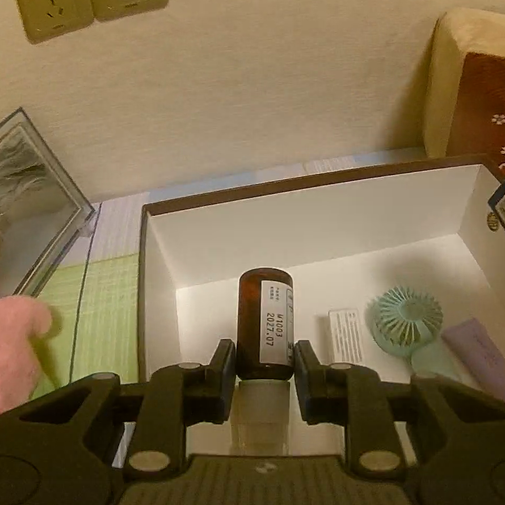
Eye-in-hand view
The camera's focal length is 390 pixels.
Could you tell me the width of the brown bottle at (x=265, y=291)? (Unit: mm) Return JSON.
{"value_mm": 20}

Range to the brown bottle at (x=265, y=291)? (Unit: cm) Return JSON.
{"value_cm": 14.8}

